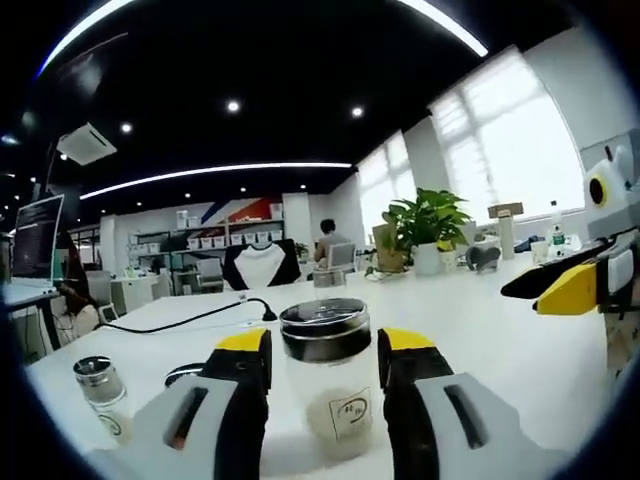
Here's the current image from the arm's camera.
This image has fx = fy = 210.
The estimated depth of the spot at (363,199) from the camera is 431 cm.
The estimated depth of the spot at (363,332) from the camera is 11 cm.
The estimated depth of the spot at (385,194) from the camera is 361 cm.
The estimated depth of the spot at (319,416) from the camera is 10 cm.
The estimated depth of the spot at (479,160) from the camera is 178 cm.
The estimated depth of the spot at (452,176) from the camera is 220 cm.
